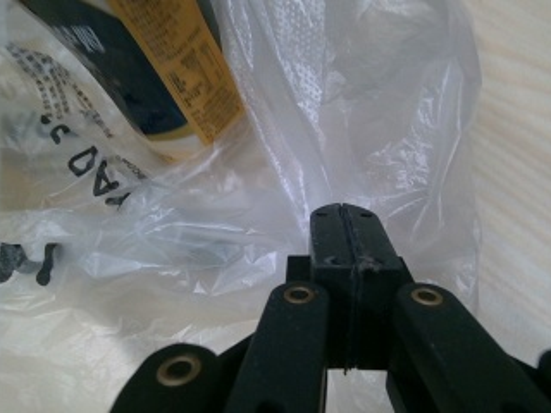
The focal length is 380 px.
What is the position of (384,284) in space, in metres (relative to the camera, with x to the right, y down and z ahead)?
(0.022, 0.016, 0.074)

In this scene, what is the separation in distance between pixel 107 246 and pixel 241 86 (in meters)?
0.094

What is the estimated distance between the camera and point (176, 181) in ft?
0.579

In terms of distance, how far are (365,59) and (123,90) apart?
0.343 ft

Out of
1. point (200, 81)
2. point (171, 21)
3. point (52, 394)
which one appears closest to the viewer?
point (171, 21)

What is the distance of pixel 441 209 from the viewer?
153 millimetres

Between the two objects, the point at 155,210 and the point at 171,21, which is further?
the point at 155,210

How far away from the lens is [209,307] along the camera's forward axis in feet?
0.527

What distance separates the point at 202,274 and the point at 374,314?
0.103m

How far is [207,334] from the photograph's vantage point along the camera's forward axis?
154 millimetres

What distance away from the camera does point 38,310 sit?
17.6cm

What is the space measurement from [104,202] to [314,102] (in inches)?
4.29

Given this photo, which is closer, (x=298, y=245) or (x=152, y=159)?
(x=298, y=245)

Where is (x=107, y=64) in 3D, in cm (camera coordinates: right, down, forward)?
(-5.4, -4.6, 12.5)

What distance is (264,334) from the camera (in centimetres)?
6.1

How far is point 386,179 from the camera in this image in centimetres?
16.0

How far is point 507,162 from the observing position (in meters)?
0.160

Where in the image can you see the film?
[340, 148]
